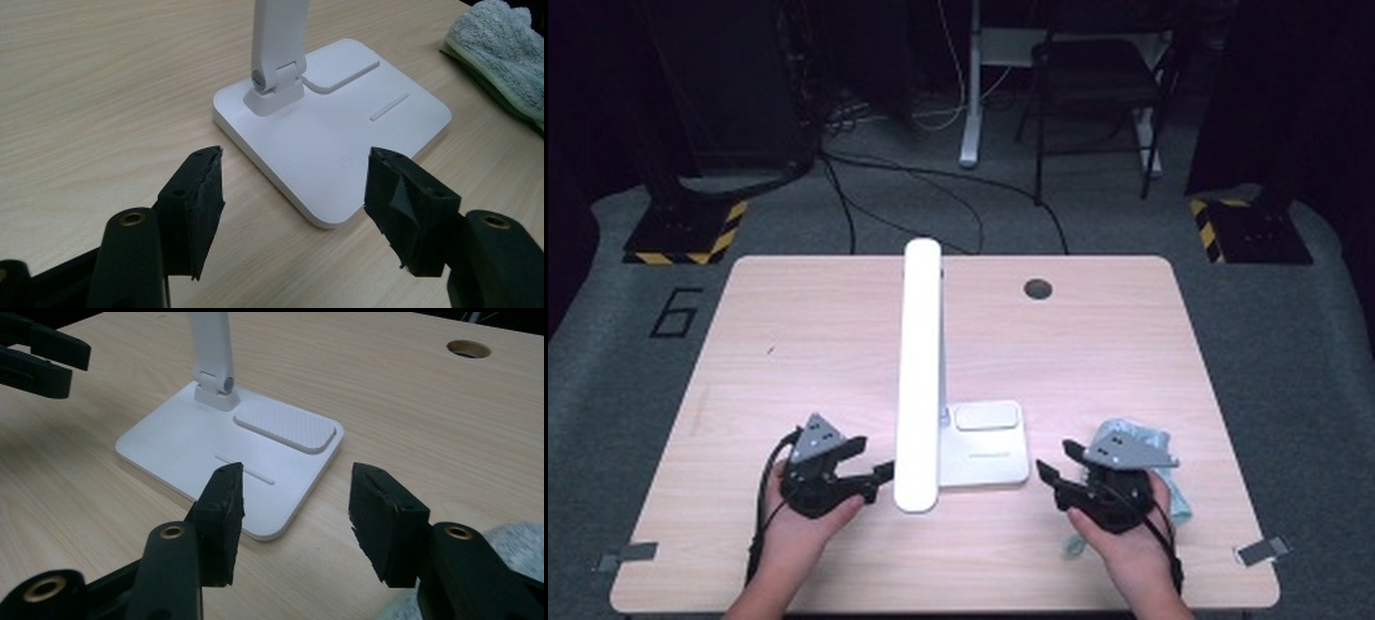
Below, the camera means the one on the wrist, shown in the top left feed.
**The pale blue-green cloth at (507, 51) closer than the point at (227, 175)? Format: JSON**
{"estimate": false}

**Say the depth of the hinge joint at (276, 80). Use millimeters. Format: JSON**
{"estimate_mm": 179}

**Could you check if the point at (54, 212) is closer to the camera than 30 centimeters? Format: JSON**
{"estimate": true}

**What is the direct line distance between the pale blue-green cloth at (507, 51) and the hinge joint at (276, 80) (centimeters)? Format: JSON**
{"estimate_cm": 24.8}

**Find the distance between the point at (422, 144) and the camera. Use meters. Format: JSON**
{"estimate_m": 0.201}

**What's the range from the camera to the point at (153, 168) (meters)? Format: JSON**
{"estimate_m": 0.170}

